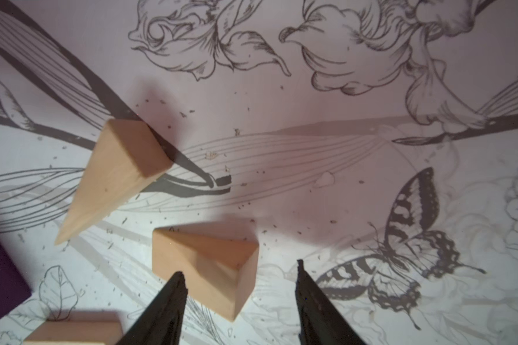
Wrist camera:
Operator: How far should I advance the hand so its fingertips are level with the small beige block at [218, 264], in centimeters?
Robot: 0.6
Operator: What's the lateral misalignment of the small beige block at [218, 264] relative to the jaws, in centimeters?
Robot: left: 1.1
